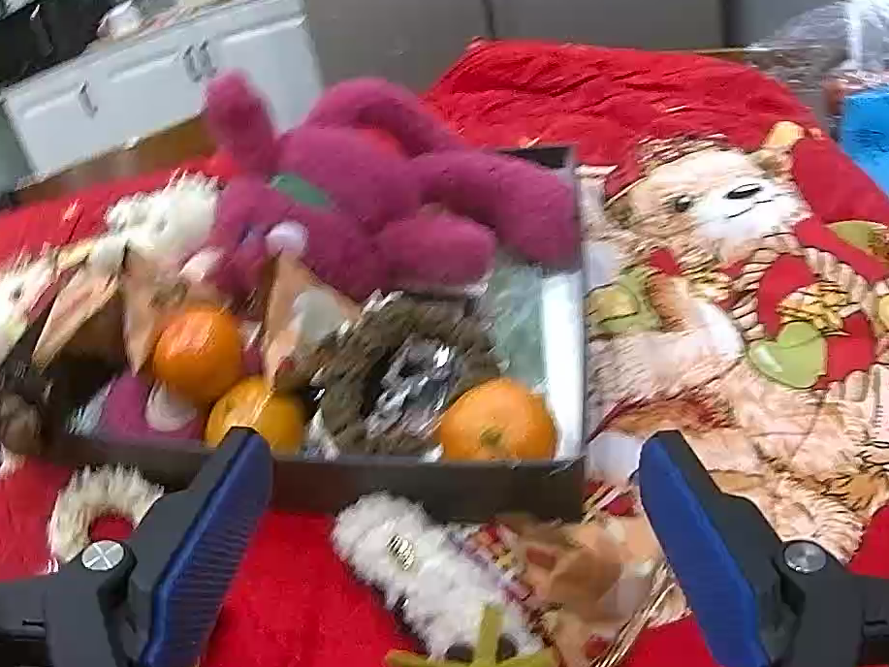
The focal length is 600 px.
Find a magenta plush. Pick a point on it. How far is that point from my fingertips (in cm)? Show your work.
Where the fingertips would meet: at (457, 436), depth ≈ 12.9 cm
Magenta plush: at (392, 199), depth ≈ 26.5 cm
Ahead = object depth − fingertip depth = 26.5 − 12.9 = 13.6 cm
Right of the fingertips ≈ -2.8 cm
Down from the fingertips ≈ -6.9 cm
Distance = √(ahead² + right² + down²) = √(13.6² + (-2.8)² + (-6.9)²) = 15.5 cm
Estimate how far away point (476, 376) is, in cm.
22.4
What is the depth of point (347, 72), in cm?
125.0
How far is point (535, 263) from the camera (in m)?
0.294
